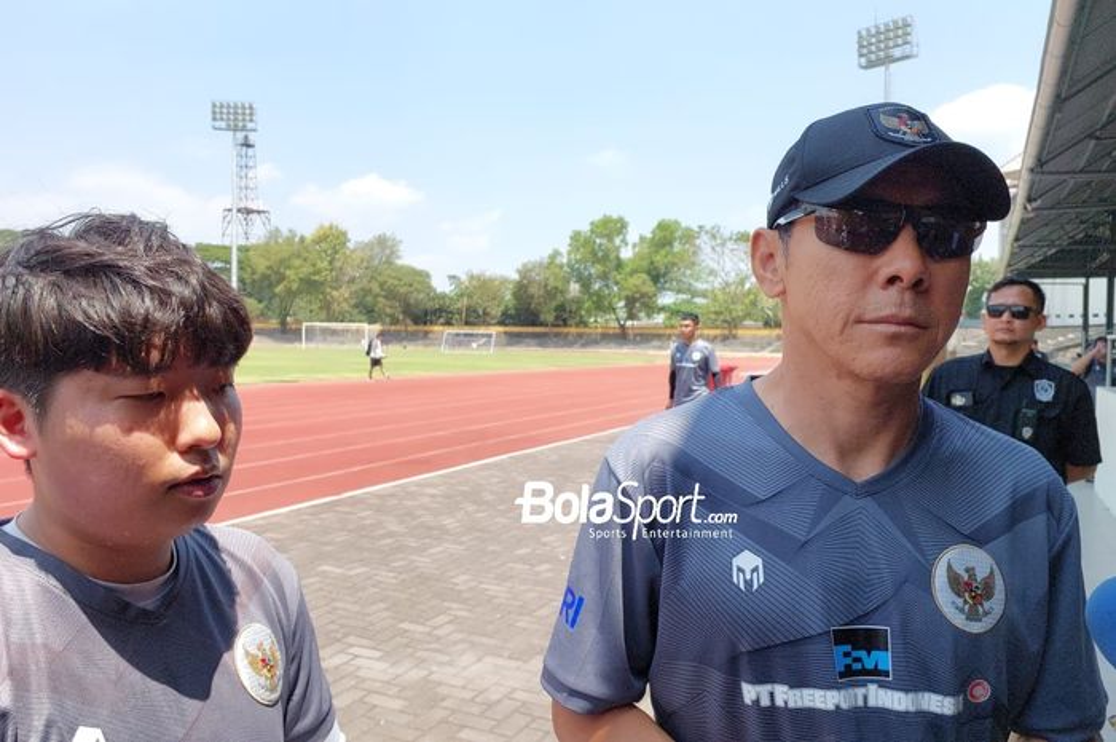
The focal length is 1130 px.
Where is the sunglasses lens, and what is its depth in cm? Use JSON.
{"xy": [858, 228], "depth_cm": 99.8}
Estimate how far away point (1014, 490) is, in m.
1.024
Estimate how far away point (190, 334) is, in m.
0.965
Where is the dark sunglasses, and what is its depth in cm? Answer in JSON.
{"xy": [888, 228], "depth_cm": 99.8}
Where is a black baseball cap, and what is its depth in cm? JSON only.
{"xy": [872, 155], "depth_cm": 98.2}
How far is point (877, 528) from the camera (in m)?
0.994
